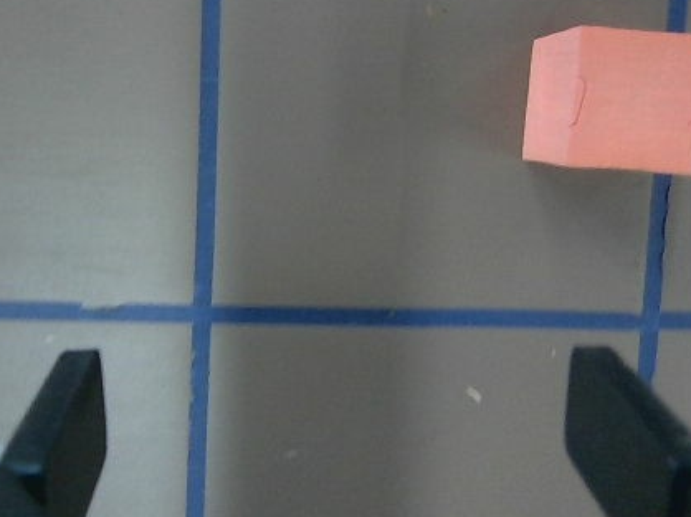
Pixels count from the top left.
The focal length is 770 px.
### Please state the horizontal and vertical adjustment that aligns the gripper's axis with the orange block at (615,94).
In the tool frame, pointing the fingers straight at the orange block at (615,94) calls for a shift of 134 millimeters right and 39 millimeters up.

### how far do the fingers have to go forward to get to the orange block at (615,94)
Projected onto the approach axis, the distance from the fingertips to the orange block at (615,94) comes to 199 millimeters.

